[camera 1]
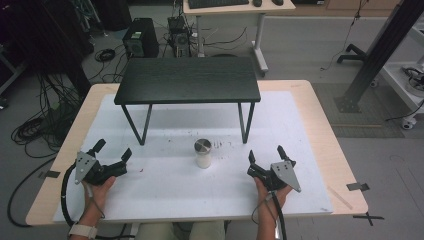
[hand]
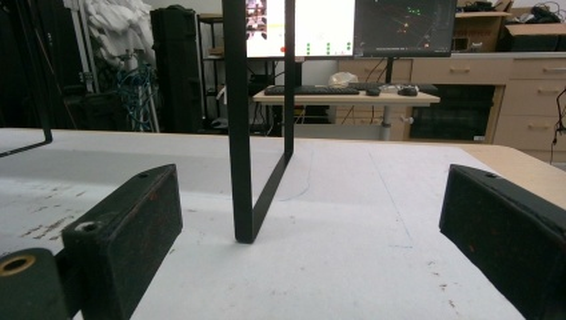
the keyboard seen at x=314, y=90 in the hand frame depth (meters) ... 1.38
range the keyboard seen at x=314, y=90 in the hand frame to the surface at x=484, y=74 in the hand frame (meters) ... 1.54
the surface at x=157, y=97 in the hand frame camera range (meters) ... 2.37
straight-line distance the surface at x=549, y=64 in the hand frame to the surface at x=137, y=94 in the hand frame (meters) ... 2.92
